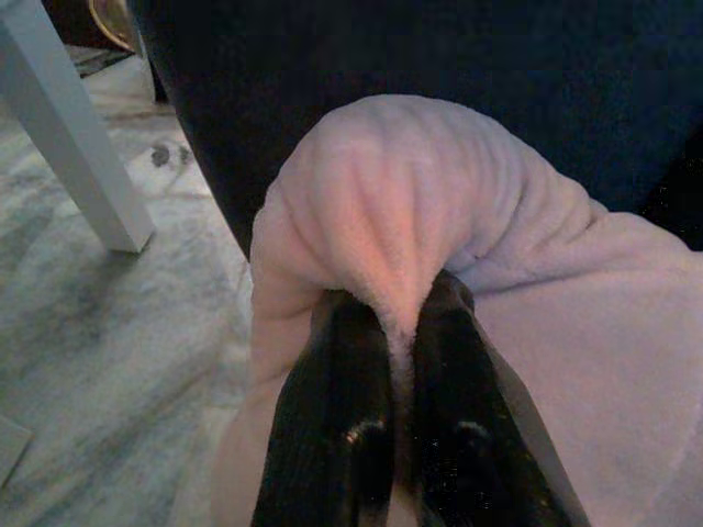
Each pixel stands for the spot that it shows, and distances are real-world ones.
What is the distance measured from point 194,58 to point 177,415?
1.378 feet

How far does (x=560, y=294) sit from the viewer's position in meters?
0.11

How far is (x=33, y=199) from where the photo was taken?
27.95 inches

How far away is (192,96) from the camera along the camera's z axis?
0.20 metres

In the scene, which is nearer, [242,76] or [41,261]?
[242,76]

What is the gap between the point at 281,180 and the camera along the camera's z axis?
97 millimetres

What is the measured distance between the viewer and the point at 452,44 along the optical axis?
6.17 inches

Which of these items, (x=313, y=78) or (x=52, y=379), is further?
(x=52, y=379)

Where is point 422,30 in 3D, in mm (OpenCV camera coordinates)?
(22, -79, 155)

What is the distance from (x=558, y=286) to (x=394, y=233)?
5.5 centimetres

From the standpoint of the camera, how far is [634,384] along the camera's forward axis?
0.310 feet

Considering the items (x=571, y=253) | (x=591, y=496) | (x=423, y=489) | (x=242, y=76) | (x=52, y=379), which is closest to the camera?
(x=423, y=489)

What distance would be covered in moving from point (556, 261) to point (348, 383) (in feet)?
0.23

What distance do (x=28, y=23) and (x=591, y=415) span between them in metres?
0.51

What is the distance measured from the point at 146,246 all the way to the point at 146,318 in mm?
133

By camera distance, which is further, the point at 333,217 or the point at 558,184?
the point at 558,184

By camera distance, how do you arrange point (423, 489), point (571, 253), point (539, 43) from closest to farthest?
point (423, 489), point (571, 253), point (539, 43)

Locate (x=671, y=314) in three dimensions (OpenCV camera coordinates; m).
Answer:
(0.070, 0.013, 0.100)

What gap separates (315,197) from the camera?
82 millimetres

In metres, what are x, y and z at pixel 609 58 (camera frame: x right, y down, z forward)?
(0.085, -0.068, 0.153)

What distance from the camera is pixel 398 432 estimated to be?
68 mm

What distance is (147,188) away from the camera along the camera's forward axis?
2.402 feet

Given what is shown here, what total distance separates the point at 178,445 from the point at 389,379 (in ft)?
1.58
